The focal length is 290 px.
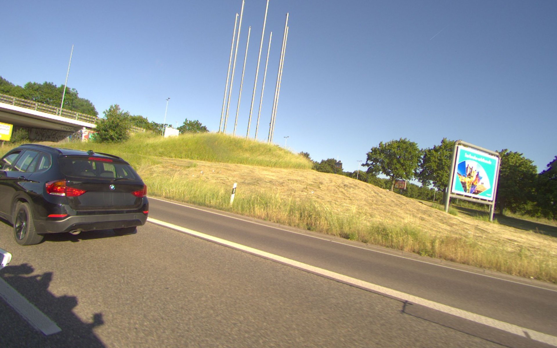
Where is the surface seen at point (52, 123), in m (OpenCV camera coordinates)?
(-31.47, -7.76, 39.73)

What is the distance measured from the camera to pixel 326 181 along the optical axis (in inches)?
1007

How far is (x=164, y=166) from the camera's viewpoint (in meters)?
23.0

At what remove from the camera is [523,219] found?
58.9m

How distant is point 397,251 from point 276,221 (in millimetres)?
4118

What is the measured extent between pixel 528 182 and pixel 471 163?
112 ft

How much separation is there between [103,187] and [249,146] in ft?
99.5

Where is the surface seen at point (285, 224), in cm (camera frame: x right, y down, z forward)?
(19, 145, 1019)

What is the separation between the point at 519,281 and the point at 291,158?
99.8 feet

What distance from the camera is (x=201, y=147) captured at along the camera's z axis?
105 ft

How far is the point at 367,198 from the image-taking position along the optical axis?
71.8 ft

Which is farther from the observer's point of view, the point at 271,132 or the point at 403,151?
the point at 403,151

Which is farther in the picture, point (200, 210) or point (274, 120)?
point (274, 120)

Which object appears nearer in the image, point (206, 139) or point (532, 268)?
point (532, 268)

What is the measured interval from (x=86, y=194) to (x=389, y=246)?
7.83m

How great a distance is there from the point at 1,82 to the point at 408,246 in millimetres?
81354

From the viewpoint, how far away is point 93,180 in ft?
12.8

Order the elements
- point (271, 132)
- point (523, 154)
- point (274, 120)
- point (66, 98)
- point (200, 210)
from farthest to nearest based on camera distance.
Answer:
point (66, 98) → point (523, 154) → point (274, 120) → point (271, 132) → point (200, 210)

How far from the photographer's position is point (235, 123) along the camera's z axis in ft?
150

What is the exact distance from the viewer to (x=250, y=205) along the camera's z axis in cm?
1128

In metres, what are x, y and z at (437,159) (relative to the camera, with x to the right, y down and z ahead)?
(34.98, -4.67, 63.59)

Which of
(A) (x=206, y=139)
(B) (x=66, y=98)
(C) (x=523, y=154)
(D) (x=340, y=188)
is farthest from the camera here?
(B) (x=66, y=98)

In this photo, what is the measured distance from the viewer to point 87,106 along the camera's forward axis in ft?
223
